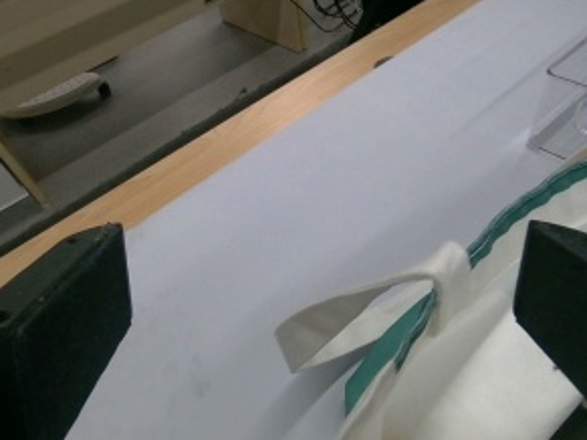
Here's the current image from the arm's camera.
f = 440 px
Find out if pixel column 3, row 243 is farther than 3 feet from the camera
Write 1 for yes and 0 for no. 1
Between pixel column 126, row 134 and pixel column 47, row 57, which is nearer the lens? pixel column 47, row 57
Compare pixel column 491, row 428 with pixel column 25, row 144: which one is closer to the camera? pixel column 491, row 428
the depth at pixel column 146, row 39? about 4.5 feet
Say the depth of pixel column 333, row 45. about 5.8 feet
